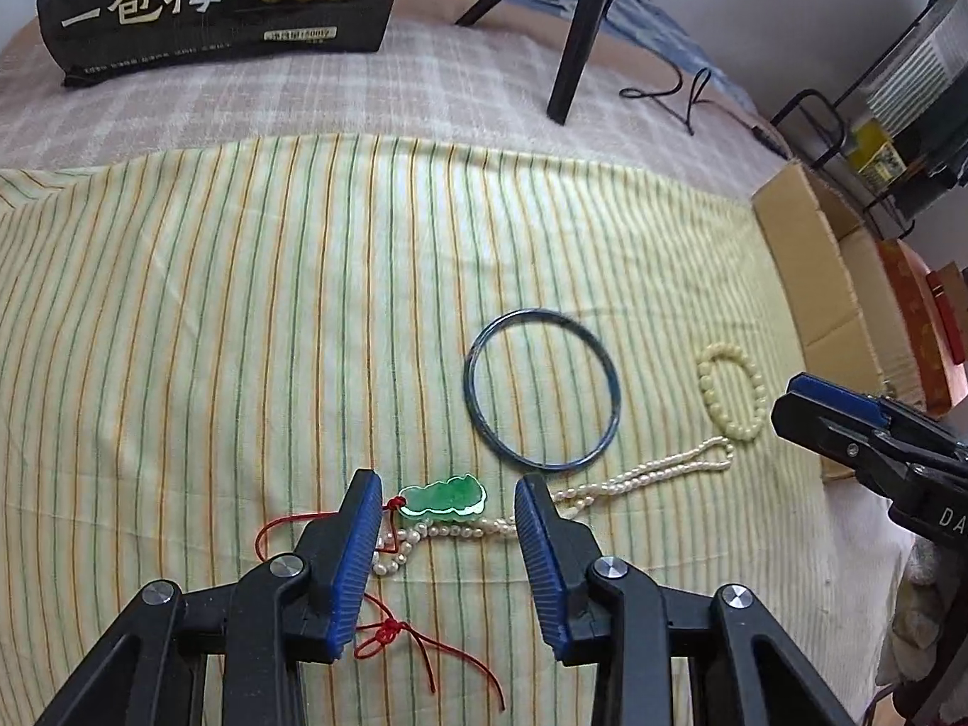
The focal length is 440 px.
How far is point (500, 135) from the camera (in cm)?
22.4
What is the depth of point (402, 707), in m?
0.117
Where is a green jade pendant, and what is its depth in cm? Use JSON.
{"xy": [444, 497], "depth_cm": 14.6}
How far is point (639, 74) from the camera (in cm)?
33.5
